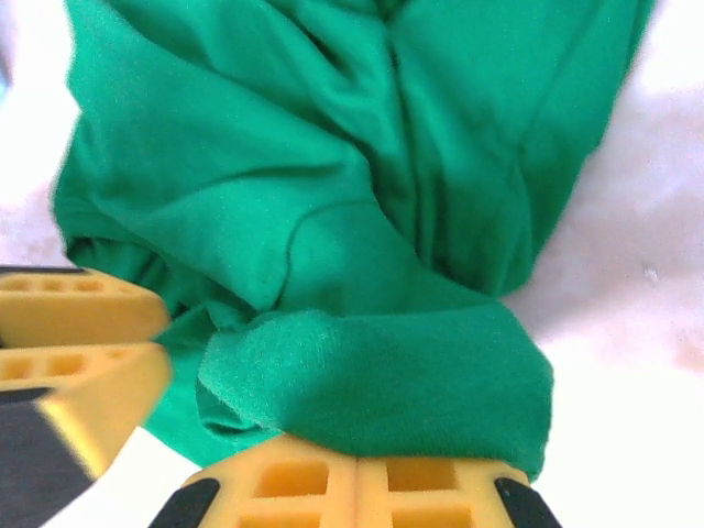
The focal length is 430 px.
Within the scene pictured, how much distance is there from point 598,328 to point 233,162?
171 millimetres

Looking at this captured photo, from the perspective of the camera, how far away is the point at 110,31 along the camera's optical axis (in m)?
0.235

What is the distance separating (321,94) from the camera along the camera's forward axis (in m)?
0.183

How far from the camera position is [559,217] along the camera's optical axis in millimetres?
169

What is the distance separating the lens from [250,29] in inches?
7.86

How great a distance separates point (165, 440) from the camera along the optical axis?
0.812 ft

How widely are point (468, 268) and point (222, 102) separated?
0.136 m

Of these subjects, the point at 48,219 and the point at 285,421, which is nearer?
the point at 285,421

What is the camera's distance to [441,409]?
0.244 ft

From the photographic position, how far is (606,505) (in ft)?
0.513

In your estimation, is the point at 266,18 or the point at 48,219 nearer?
the point at 266,18

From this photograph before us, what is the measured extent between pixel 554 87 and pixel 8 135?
49.6 centimetres

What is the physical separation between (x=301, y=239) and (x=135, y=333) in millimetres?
81

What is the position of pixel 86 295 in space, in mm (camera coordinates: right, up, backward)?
(-102, -10, -164)

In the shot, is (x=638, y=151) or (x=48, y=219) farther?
(x=48, y=219)

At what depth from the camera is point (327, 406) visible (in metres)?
0.076

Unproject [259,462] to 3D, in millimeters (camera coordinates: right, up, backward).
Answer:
(-15, -31, -69)

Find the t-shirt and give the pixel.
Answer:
(374, 374)
